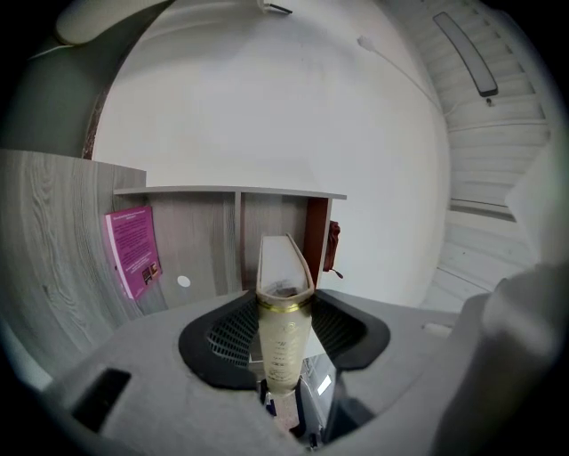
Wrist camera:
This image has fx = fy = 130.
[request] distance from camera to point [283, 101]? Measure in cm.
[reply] 34.4 centimetres
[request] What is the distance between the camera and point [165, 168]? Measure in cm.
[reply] 31.1 centimetres
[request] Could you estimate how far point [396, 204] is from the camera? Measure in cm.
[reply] 53.6 centimetres
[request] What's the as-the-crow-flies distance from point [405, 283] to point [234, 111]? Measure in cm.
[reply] 132.1 centimetres
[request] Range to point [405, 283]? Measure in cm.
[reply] 71.8 centimetres
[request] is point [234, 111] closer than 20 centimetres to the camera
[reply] no
